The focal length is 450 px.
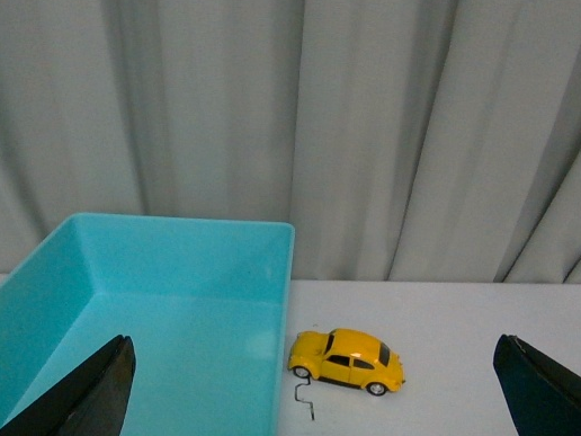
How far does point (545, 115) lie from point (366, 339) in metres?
0.271

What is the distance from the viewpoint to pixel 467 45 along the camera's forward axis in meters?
0.407

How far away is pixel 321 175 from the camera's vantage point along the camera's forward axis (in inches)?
18.74

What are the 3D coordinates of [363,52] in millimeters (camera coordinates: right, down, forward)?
(65, -149, 417)

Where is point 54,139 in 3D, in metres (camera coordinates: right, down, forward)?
(-0.244, -0.082, 0.456)

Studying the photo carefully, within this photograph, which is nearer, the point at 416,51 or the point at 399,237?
the point at 416,51

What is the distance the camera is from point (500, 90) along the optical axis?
426mm

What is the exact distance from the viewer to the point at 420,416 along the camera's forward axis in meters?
0.384

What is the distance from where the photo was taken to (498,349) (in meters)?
0.103

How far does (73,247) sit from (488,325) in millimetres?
457

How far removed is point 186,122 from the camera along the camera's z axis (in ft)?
1.458

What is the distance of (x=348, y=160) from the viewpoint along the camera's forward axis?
1.548 ft

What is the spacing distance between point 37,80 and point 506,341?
465 millimetres

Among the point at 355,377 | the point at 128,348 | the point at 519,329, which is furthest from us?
the point at 519,329

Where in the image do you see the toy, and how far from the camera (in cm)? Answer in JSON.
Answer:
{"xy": [347, 359], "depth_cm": 39.6}

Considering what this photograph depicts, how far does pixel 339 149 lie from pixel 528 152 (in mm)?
187

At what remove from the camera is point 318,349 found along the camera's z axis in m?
0.410

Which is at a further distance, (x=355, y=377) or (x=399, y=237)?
(x=399, y=237)
